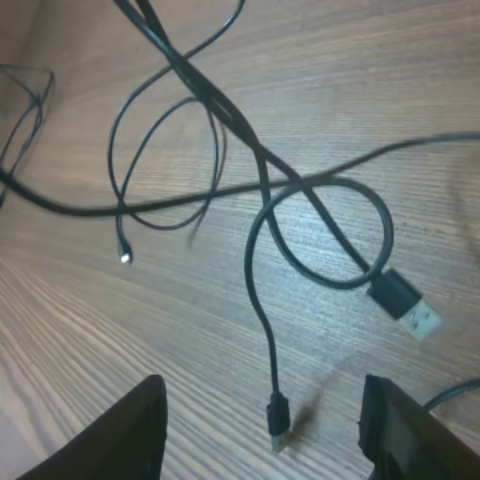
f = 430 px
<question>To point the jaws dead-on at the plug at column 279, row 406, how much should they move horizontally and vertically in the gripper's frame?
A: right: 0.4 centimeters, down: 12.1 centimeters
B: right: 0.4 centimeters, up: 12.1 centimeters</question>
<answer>A</answer>
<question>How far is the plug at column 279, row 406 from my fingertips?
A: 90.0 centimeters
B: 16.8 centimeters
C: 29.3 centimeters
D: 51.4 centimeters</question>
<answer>B</answer>
